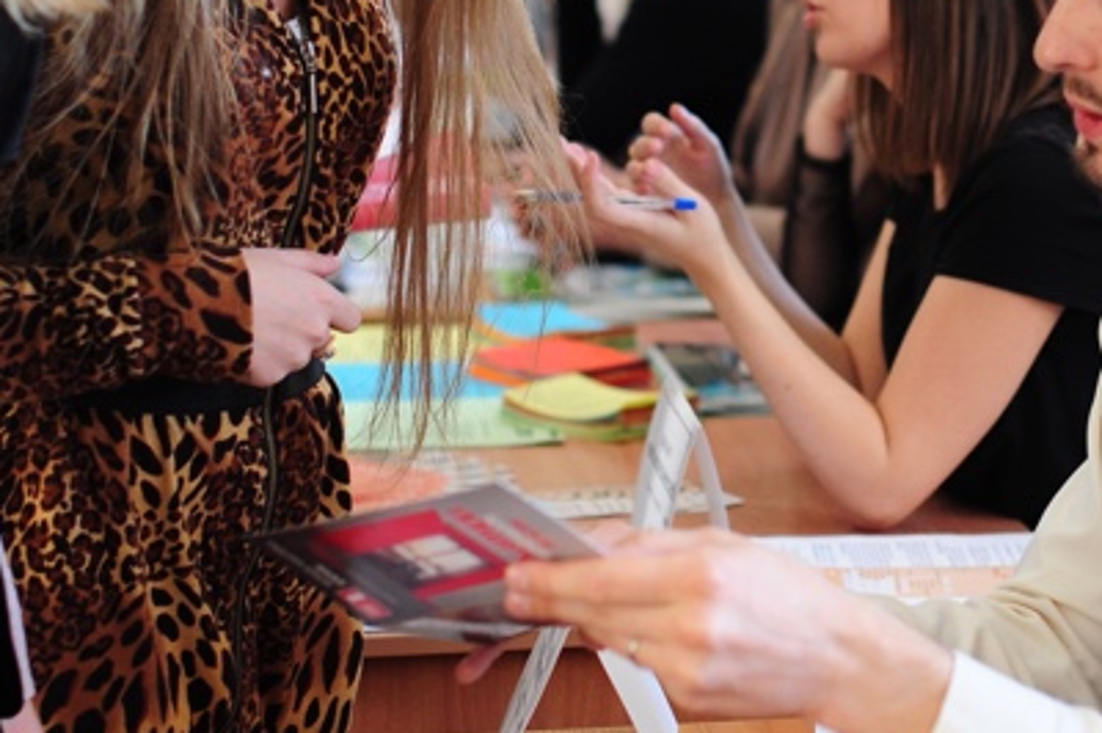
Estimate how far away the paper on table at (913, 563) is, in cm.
201.4
